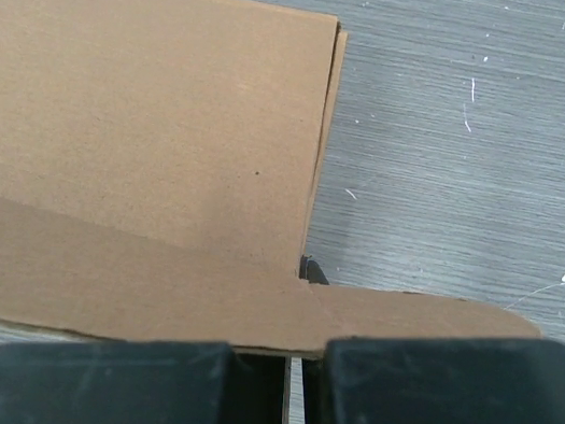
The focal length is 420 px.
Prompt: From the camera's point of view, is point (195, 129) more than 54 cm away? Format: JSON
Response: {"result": false}

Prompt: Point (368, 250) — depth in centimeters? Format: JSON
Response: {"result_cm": 28.4}

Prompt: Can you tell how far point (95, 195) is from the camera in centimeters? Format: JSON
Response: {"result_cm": 22.0}

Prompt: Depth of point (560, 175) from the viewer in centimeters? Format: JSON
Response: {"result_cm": 28.5}

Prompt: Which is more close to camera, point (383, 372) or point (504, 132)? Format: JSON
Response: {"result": "point (383, 372)"}

